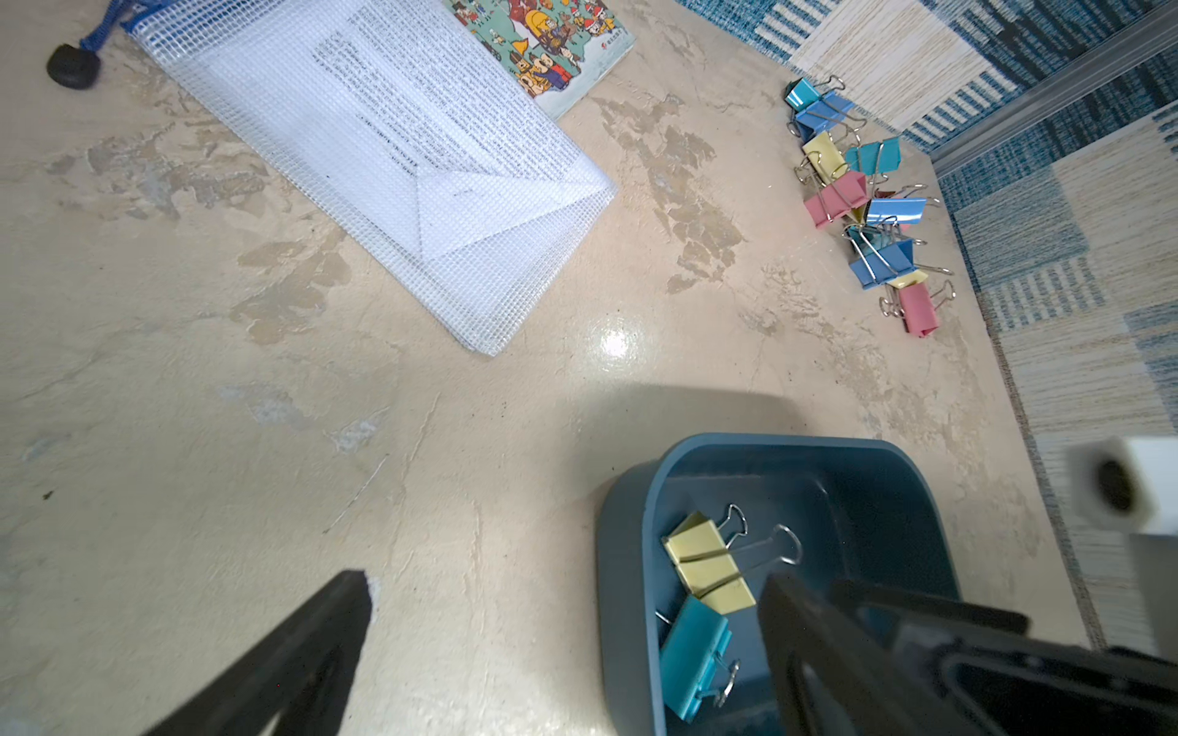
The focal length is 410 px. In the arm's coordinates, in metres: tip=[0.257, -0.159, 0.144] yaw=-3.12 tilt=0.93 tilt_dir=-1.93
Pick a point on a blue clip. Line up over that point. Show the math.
Blue clip: at (693, 647)
Where the gripper would land: (456, 558)
Error right in the image ~ 0.128 m
Error up in the image ~ -0.044 m
Image right, in the arm's axes = (cos(yaw), sin(yaw)) = (cos(-3.12), sin(-3.12)) = (-1.000, -0.022)
Image up, in the arm's axes = (-sin(yaw), cos(yaw)) = (0.022, -1.000)
Move = error right * image right + error up * image up = 0.128 * (-1.000, -0.022) + (-0.044) * (0.022, -1.000) = (-0.129, 0.041) m
Target = tip + move = (0.257, -0.159) + (-0.129, 0.041) = (0.128, -0.118) m
Distance to move = sqrt((-0.129)**2 + 0.041**2) = 0.135 m
Lined up before moving (within 0.02 m)? 0.135 >= 0.02, so no
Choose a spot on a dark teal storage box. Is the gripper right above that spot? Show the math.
Dark teal storage box: at (844, 492)
Where the gripper would land: (456, 558)
Error right in the image ~ 0.286 m
Error up in the image ~ 0.037 m
Image right, in the arm's axes = (cos(yaw), sin(yaw)) = (cos(-3.12), sin(-3.12)) = (-1.000, -0.022)
Image up, in the arm's axes = (-sin(yaw), cos(yaw)) = (0.022, -1.000)
Move = error right * image right + error up * image up = 0.286 * (-1.000, -0.022) + 0.037 * (0.022, -1.000) = (-0.285, -0.043) m
Target = tip + move = (0.257, -0.159) + (-0.285, -0.043) = (-0.028, -0.202) m
Distance to move = sqrt((-0.285)**2 + (-0.043)**2) = 0.288 m
Lined up (within 0.02 m)? 0.288 >= 0.02, so no
